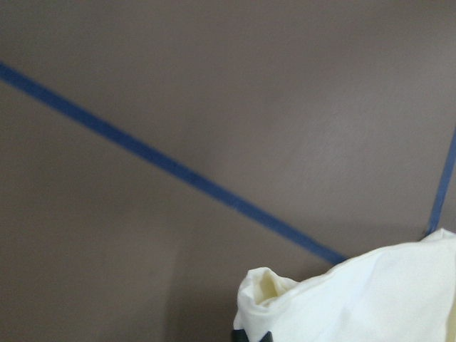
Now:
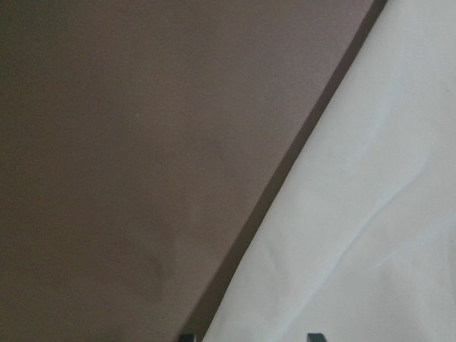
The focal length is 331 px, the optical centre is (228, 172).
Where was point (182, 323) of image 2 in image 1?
out of view
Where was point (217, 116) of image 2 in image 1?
out of view
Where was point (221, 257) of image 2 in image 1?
out of view
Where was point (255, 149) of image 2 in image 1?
out of view
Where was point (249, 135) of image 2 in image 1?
out of view
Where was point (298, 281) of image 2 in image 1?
out of view
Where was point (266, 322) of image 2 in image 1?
out of view
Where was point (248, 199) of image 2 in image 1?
out of view
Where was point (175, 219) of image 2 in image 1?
out of view
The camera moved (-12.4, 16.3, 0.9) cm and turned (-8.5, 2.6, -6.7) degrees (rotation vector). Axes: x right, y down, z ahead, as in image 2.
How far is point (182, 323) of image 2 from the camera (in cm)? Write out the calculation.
Same point in image 1: out of view, so can't triangulate
Depth by eye ≈ 19.0 cm
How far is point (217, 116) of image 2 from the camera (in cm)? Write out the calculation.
Same point in image 1: out of view, so can't triangulate
Depth by eye ≈ 19.6 cm
